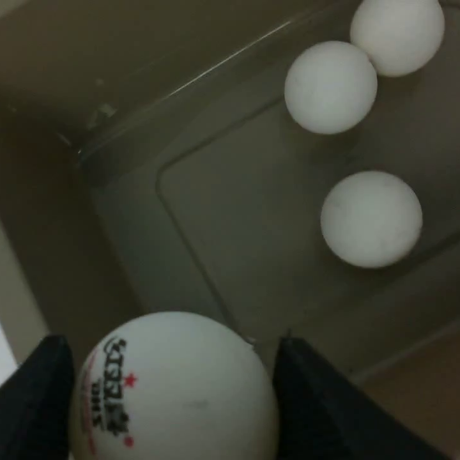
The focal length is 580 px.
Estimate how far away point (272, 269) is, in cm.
27.0
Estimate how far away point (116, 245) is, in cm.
28.1
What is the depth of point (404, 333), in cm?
25.6
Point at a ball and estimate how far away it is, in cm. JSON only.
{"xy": [175, 398], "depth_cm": 9.0}
